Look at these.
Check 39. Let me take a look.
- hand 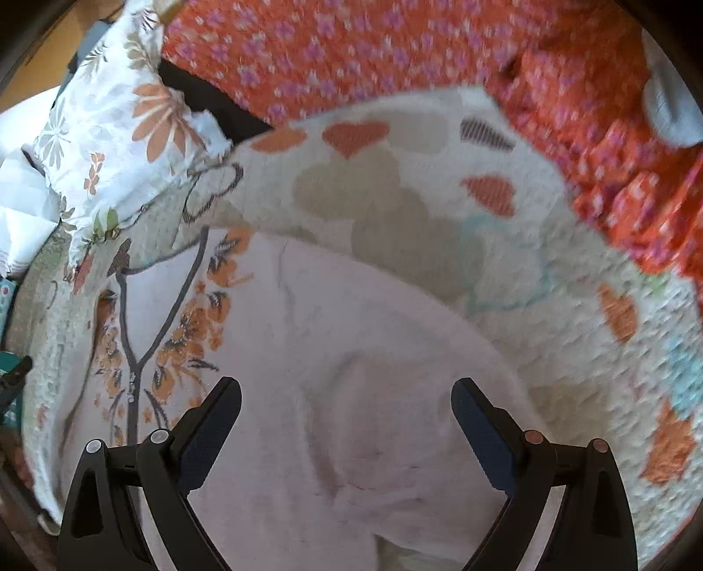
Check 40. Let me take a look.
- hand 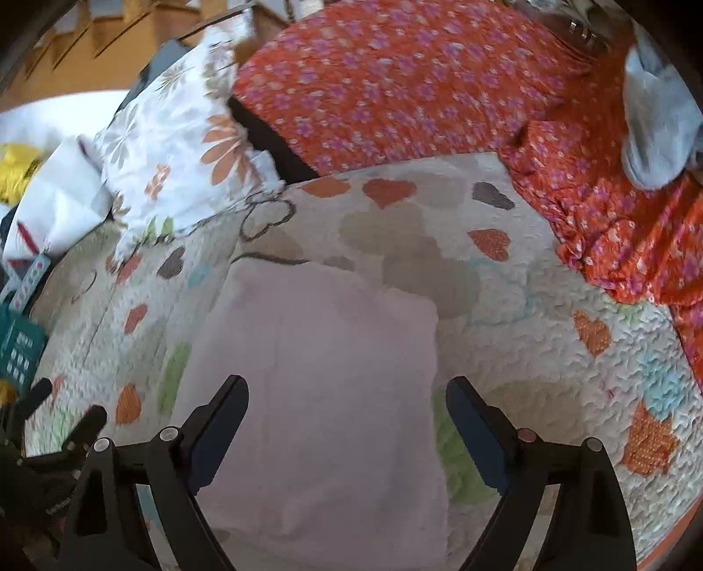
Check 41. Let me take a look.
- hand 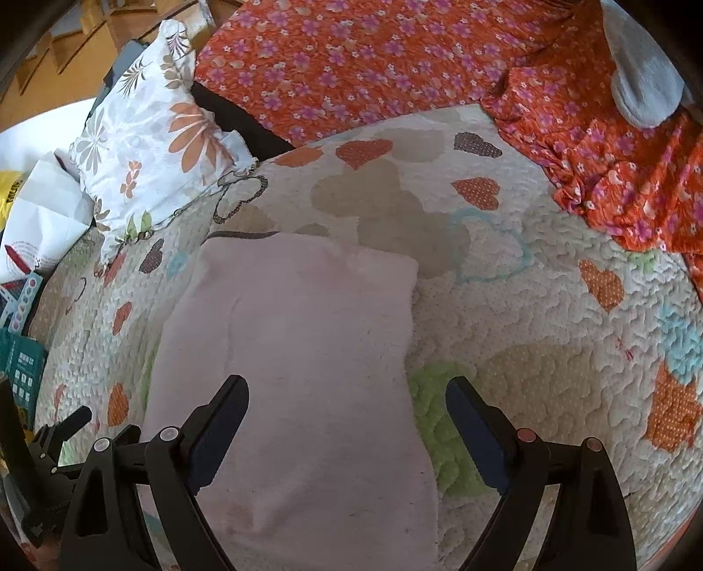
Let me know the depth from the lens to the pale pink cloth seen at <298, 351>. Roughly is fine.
About 17 centimetres.
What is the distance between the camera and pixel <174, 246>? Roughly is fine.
About 37 centimetres.
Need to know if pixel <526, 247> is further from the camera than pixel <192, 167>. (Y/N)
N.
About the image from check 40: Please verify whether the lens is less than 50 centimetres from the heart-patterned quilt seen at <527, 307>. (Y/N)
Y.
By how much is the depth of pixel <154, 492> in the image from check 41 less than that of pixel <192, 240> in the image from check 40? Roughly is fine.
40 centimetres.
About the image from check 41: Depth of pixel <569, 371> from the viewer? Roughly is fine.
About 15 centimetres.
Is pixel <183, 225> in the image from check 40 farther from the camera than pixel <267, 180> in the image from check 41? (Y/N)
Y.
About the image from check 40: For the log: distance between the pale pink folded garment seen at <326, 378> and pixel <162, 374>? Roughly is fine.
About 22 centimetres.
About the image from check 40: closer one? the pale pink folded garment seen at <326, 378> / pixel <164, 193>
The pale pink folded garment seen at <326, 378>.
